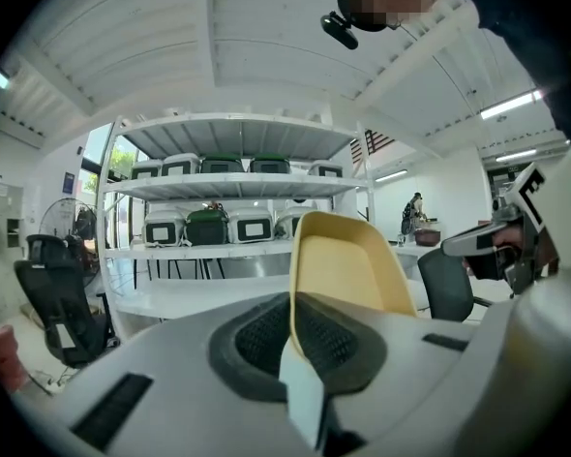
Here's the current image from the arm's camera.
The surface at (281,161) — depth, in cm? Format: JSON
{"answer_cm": 98.1}
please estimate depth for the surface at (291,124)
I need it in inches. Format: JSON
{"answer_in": 33.6}
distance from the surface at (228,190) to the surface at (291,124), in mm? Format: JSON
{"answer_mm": 685}
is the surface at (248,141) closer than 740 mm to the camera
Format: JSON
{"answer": false}
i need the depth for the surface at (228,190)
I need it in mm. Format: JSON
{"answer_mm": 1101}
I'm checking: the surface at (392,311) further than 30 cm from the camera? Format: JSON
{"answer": false}
